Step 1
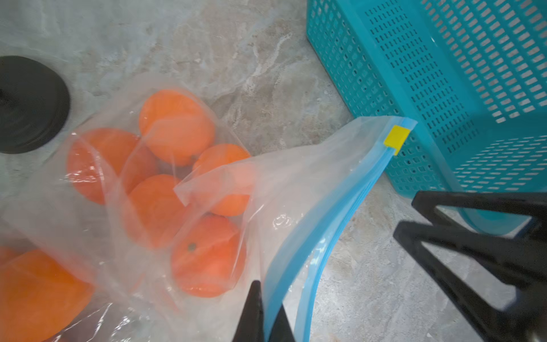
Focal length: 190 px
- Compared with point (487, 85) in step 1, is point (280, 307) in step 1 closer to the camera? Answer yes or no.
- Yes
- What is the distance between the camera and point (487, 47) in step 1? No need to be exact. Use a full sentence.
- The camera sees point (487, 47) in step 1 at a depth of 280mm.
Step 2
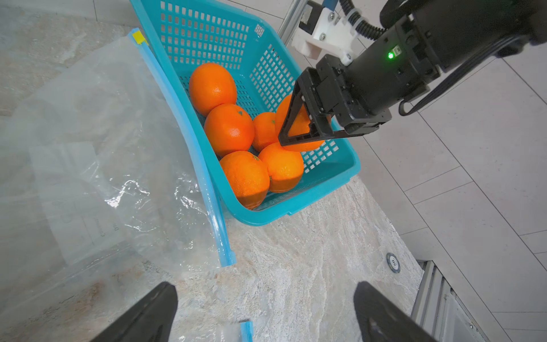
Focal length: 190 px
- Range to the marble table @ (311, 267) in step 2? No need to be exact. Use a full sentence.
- The estimated depth of the marble table @ (311, 267) in step 2 from the camera is 312mm.
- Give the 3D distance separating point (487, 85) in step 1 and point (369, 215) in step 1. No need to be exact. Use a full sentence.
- The actual distance between point (487, 85) in step 1 and point (369, 215) in step 1 is close to 270mm.
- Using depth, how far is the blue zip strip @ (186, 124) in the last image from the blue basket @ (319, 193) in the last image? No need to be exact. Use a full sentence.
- The Euclidean distance from the blue zip strip @ (186, 124) in the last image to the blue basket @ (319, 193) in the last image measures 170mm.
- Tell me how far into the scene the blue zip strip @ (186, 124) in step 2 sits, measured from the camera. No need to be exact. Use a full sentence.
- The distance between the lens and the blue zip strip @ (186, 124) in step 2 is 177mm.
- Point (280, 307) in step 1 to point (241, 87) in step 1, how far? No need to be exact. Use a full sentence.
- The 3D distance between point (280, 307) in step 1 and point (241, 87) in step 1 comes to 267mm.
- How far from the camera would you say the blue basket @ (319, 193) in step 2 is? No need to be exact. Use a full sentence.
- Seen from the camera, the blue basket @ (319, 193) in step 2 lies at a depth of 246mm.
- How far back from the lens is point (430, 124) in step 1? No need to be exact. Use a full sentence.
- The z-distance from the camera to point (430, 124) in step 1 is 295mm.
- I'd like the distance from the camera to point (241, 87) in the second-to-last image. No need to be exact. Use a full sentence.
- The depth of point (241, 87) in the second-to-last image is 276mm.
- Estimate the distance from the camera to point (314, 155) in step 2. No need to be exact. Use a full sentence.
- Relative to the camera, point (314, 155) in step 2 sits at a depth of 373mm.
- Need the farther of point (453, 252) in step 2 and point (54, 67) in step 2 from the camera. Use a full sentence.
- Comparing point (54, 67) in step 2 and point (453, 252) in step 2, the more distant object is point (453, 252) in step 2.
